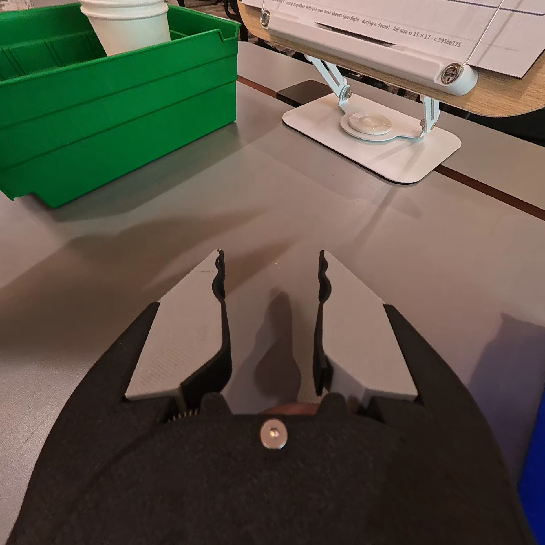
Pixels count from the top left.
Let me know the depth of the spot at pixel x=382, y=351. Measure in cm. Approx. 7 cm
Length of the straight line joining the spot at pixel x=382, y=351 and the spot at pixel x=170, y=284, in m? Approx. 0.17 m
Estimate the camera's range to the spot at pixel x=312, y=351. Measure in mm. Approx. 169 mm
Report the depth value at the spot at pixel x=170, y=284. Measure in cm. Approx. 20 cm
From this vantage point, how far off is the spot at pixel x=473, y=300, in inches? Approx. 8 in
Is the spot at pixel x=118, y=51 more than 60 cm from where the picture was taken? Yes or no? No
